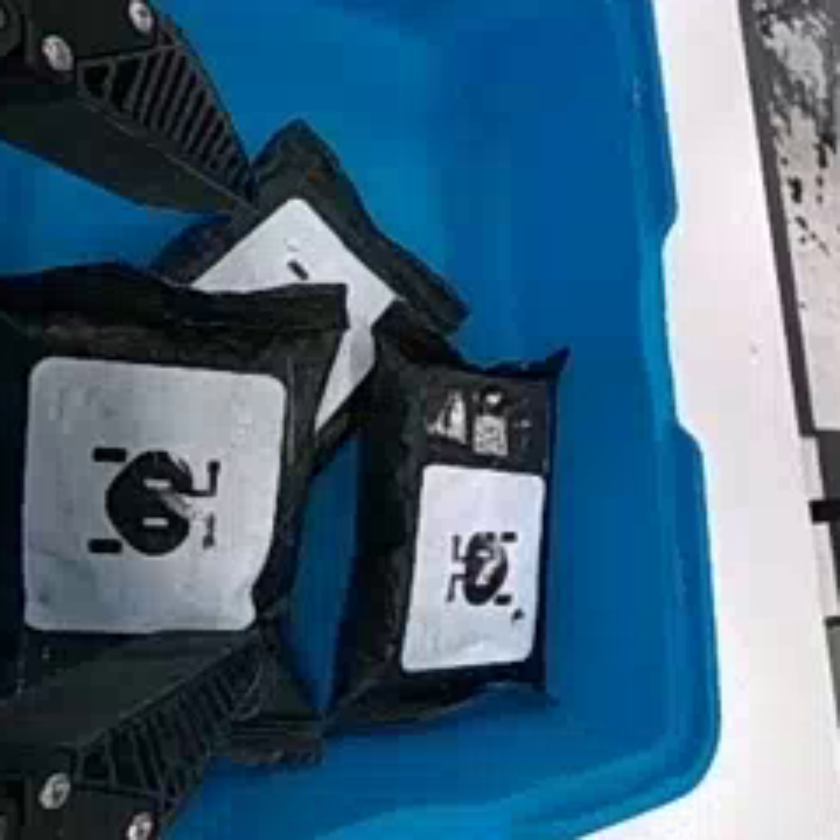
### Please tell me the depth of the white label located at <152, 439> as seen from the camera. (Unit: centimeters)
18.6 cm

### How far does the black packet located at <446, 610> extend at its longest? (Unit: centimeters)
12.3 cm

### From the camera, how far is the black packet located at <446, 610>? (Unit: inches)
9.9 in

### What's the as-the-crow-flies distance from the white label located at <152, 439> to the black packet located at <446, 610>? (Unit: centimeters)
10.9 cm

